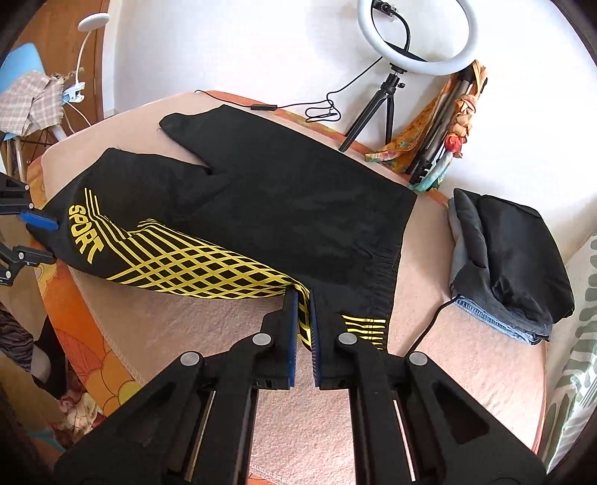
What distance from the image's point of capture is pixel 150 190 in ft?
0.778

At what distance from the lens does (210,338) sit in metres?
0.160

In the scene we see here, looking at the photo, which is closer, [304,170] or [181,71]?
[304,170]

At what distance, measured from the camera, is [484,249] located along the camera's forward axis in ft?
0.790

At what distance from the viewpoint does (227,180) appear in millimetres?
264

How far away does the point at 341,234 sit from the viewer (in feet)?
0.854

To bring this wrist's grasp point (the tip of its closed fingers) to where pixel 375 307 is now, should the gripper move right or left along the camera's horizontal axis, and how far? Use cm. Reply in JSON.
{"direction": "right", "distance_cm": 7.2}

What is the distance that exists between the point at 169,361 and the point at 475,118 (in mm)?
647

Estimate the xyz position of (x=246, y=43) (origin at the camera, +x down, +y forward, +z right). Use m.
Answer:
(-0.578, 0.499, -0.156)

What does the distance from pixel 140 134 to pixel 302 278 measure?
41.5 cm

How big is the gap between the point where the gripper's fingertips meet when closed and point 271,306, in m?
0.073

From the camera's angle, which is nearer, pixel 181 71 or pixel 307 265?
pixel 307 265

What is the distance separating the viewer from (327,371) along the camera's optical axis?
0.213 feet

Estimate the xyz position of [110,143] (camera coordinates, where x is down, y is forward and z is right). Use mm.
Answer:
(-177, 302, -357)

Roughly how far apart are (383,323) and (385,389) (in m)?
0.164

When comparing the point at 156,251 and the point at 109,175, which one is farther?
the point at 109,175

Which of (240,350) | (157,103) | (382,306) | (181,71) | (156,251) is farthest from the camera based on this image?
(181,71)

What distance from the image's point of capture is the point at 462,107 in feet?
0.957

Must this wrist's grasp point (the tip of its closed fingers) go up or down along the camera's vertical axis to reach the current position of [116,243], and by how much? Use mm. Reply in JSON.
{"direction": "up", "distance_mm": 31}

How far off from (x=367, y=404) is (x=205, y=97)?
743 millimetres

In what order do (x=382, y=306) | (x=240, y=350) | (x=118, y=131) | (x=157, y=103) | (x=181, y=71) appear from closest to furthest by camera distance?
(x=240, y=350) < (x=382, y=306) < (x=118, y=131) < (x=157, y=103) < (x=181, y=71)

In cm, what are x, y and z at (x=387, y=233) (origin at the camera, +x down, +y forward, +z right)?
(-0.5, 27.3, 10.9)

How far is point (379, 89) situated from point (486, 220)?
1.207 feet

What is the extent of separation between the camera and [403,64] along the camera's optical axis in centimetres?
32.1

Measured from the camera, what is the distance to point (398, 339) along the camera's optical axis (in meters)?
0.201

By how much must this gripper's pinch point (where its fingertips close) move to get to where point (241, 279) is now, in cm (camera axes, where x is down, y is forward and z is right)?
(-1.2, 0.1, -3.4)

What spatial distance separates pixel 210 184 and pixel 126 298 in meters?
0.160
